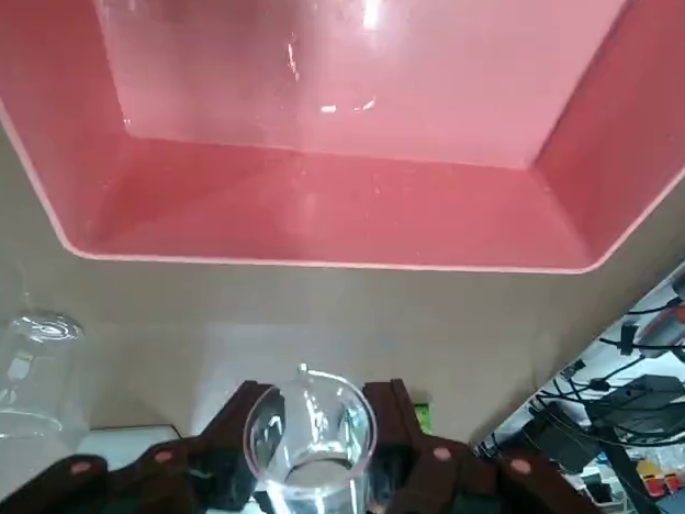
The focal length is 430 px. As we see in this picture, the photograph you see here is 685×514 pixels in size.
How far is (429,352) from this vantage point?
57.2 cm

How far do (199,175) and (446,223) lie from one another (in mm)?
166

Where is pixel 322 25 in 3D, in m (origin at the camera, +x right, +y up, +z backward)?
(-0.012, 0.133, -0.244)

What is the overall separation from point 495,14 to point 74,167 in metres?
0.248

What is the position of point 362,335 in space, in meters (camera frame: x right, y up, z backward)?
(0.025, -0.097, -0.521)

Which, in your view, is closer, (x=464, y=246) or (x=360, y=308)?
(x=464, y=246)

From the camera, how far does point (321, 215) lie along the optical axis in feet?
0.892

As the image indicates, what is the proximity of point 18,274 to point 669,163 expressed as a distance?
49.5 cm

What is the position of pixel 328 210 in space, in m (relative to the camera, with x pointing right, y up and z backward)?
(-0.009, 0.030, -0.276)

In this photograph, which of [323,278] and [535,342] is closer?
[323,278]

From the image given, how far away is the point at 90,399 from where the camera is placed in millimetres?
582

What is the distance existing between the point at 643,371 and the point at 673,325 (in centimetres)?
16.4

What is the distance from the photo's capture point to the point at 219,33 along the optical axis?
0.796 feet

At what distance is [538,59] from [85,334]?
0.495 m

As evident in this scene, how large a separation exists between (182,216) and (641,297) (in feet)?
1.770

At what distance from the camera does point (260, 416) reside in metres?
0.122

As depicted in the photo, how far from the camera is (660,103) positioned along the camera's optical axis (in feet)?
0.760

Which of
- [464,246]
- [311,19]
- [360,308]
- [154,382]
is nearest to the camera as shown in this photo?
[311,19]

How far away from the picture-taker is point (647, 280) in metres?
0.488

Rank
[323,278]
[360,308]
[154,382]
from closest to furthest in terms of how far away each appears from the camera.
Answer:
1. [323,278]
2. [360,308]
3. [154,382]

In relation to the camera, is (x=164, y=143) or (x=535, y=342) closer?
(x=164, y=143)

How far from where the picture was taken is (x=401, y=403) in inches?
4.94

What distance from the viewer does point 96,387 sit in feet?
1.823
